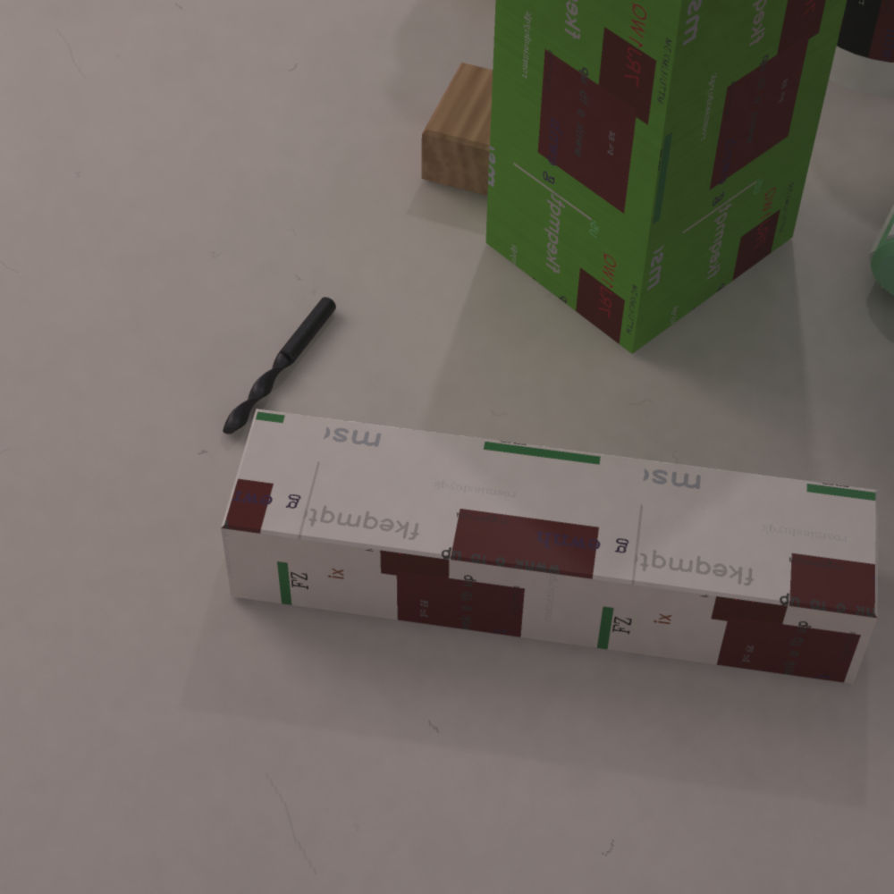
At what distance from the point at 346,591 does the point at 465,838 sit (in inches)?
2.98

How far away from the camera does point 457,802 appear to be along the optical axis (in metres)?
0.455

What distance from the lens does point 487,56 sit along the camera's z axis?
0.643m

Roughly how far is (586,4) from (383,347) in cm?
13.0

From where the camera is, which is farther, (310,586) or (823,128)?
(823,128)

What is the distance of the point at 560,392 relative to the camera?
542 mm

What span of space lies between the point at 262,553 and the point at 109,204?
0.570 ft

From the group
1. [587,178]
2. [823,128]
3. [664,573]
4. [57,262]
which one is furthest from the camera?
[823,128]

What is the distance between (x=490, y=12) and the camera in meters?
0.659

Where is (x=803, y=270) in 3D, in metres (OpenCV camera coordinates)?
(0.116, -0.058, 0.576)

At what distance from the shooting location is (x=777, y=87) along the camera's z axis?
51.2cm

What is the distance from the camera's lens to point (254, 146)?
61.1 centimetres

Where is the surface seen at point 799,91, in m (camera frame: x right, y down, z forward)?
(0.105, -0.106, 0.524)

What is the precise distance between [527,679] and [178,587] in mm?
101

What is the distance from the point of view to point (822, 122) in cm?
62.2

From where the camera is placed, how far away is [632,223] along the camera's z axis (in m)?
0.514
